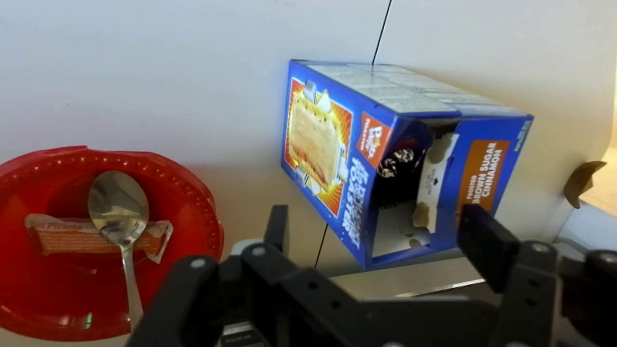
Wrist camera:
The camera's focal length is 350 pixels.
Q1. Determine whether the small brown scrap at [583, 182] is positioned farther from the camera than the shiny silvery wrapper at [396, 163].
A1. Yes

